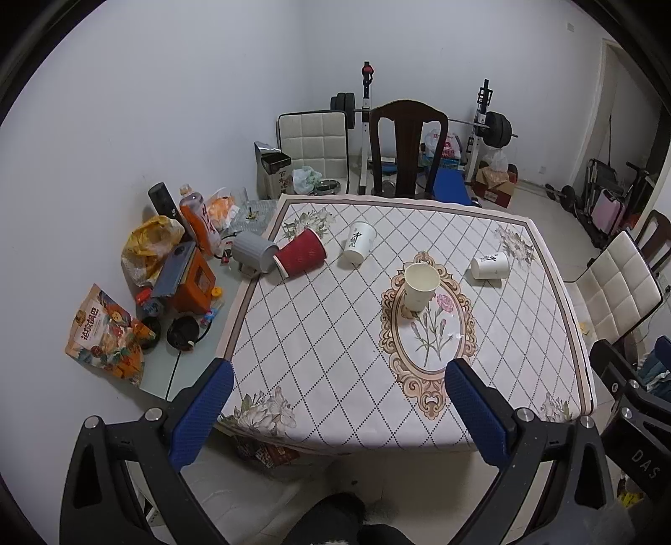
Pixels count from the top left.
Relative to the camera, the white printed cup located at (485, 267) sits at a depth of 54.9 cm.
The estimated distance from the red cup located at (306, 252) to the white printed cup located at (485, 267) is 43.4 cm.
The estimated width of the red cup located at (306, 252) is 8.2 cm.
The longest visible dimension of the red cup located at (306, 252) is 11.9 cm.
